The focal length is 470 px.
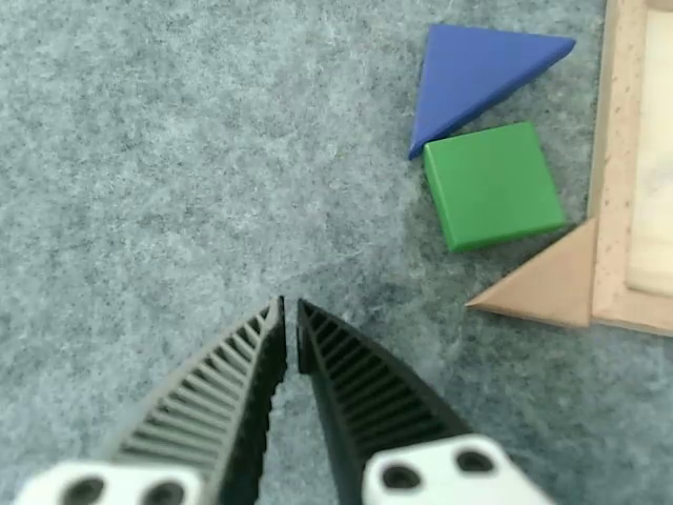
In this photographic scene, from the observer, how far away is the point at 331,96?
0.166m

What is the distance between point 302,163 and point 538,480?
0.120 meters

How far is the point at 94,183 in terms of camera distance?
16.3cm

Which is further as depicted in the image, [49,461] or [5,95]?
[5,95]

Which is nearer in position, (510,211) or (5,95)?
(510,211)

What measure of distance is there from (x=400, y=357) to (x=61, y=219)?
12.1 centimetres

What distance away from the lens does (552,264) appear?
0.462 ft

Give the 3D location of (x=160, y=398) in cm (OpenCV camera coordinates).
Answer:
(-3.4, 2.8, 9.2)

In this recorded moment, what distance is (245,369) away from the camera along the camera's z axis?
0.334 feet

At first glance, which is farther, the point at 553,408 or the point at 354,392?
the point at 553,408

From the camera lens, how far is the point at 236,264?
155mm

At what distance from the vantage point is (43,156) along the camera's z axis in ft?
0.543

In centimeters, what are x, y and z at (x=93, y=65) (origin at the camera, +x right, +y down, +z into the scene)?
(-8.8, -6.7, 17.2)

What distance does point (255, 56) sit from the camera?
170 millimetres

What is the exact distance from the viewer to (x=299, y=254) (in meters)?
0.155

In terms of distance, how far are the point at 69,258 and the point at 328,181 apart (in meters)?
0.089

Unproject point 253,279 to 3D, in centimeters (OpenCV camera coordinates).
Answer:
(-2.6, 0.9, 15.4)

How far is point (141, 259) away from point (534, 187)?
0.416 ft

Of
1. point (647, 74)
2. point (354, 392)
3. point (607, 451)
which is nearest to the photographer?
point (354, 392)

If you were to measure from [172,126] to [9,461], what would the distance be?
11.7 cm

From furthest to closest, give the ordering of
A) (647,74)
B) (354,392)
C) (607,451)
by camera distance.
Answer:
(647,74), (607,451), (354,392)

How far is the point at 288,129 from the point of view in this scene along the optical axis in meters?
0.164

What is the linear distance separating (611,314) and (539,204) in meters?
0.037
